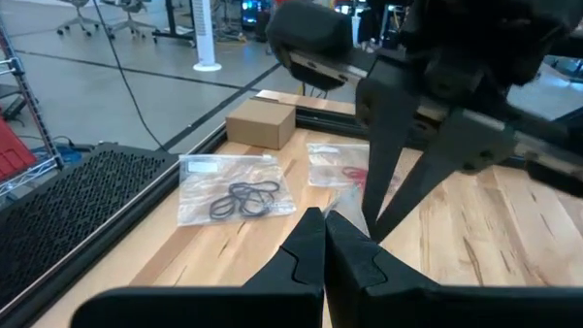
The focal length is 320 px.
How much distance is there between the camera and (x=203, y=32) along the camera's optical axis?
3270mm

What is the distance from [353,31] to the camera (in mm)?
163

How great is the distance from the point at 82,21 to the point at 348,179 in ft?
17.998

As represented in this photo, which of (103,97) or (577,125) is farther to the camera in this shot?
(103,97)

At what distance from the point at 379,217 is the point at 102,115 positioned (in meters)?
2.829

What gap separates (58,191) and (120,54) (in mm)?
3805

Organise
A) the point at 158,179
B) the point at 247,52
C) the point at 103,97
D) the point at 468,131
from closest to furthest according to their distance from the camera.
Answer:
the point at 468,131 < the point at 158,179 < the point at 103,97 < the point at 247,52

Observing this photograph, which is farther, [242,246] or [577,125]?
[242,246]

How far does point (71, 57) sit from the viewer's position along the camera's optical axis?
11.881 ft

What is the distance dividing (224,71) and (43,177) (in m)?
2.669

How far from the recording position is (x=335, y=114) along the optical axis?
703 millimetres

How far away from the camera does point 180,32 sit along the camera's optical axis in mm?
4198

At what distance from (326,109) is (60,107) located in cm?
273.0

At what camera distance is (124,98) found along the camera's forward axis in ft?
9.150

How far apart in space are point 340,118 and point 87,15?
18.090 feet

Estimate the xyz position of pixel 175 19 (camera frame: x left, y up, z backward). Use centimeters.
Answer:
(158.9, 196.9, -432.4)

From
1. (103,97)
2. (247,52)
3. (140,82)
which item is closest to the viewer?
(103,97)

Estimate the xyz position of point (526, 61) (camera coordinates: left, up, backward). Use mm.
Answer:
(-101, 44, -134)

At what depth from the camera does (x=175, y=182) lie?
48.4 cm

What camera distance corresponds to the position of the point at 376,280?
2.34 inches

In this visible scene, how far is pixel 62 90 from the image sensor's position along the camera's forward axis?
2.868 metres

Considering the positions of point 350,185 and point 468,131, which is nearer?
point 468,131

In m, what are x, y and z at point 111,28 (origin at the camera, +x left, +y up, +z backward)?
(2.555, 1.917, -4.473)
